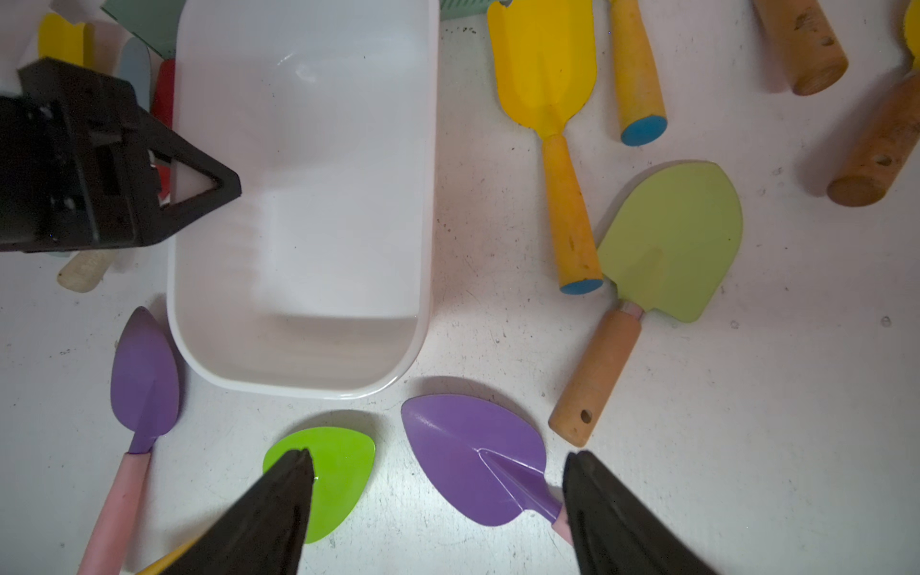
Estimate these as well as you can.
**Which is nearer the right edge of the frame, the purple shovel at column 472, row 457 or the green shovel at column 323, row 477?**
The purple shovel

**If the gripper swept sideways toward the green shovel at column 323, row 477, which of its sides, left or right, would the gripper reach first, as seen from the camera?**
Right

